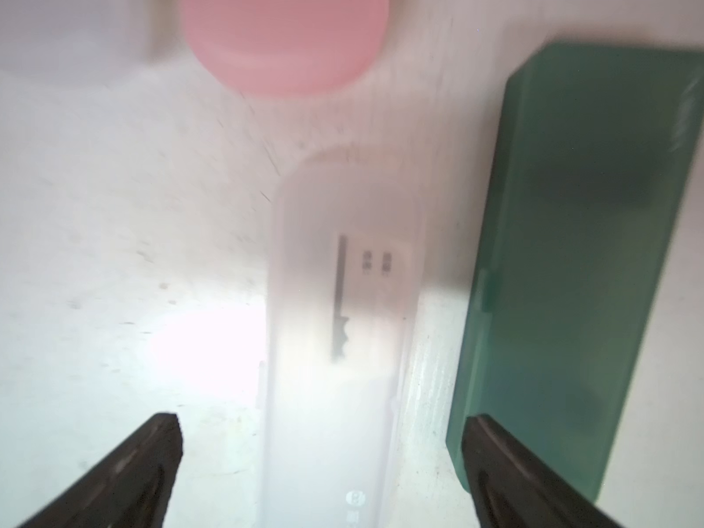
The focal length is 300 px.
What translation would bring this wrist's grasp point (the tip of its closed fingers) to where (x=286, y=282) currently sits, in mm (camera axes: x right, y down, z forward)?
(-27, -42, 56)

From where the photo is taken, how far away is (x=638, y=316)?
0.143m

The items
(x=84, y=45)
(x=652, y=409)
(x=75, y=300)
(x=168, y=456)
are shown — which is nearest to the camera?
(x=168, y=456)

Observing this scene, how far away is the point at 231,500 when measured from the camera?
176 mm

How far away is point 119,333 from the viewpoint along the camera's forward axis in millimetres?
153

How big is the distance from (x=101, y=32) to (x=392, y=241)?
6.51 inches

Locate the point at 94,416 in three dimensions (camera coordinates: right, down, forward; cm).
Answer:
(-15.2, 8.4, 16.1)

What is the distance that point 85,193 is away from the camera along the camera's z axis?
0.139m

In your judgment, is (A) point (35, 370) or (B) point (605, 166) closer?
(B) point (605, 166)

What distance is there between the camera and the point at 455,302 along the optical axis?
0.161 metres

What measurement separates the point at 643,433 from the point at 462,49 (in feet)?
0.701

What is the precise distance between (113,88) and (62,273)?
9.4cm

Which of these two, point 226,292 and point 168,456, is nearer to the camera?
point 168,456

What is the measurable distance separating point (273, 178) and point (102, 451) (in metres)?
0.185

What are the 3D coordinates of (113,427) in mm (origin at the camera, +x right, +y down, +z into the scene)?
(-142, 91, 163)

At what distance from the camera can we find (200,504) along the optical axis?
17.6 cm

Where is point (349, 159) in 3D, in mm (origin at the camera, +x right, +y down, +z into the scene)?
(-2, -48, 144)

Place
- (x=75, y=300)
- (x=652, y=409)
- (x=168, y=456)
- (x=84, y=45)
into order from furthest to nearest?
(x=652, y=409)
(x=75, y=300)
(x=84, y=45)
(x=168, y=456)

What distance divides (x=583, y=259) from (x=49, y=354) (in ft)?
0.903

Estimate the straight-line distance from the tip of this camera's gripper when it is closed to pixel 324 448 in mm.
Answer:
88

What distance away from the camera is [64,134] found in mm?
134

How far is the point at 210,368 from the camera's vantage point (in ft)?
0.523

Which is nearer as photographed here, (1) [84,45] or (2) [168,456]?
(2) [168,456]

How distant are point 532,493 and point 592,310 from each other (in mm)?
100

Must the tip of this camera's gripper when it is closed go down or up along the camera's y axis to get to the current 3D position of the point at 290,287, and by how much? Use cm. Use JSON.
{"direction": "up", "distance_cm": 3.9}

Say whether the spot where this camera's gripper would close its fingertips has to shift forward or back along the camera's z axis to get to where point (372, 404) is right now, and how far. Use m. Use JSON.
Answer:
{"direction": "forward", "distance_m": 0.068}

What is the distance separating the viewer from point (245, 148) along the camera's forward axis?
0.462 ft
